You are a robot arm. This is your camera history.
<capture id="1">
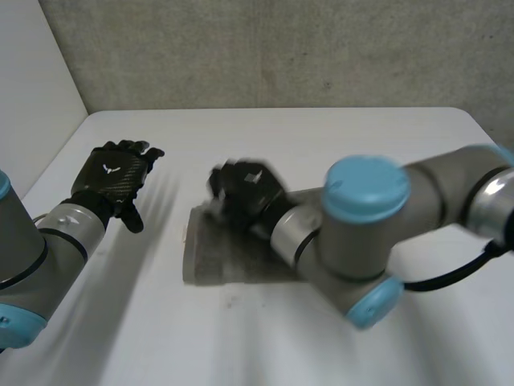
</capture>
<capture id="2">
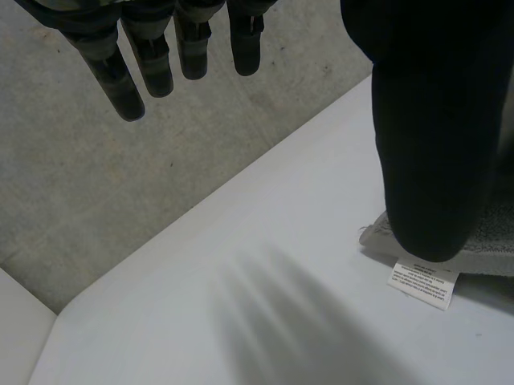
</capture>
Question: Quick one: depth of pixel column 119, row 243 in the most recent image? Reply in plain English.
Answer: It's 63.6 cm away.

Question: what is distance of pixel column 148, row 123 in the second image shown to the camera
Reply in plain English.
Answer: The depth is 61.4 cm.

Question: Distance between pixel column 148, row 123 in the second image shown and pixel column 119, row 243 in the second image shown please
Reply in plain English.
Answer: Straight line: 24.7 cm.

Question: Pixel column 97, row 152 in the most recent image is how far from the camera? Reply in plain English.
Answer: 59.1 cm or so.

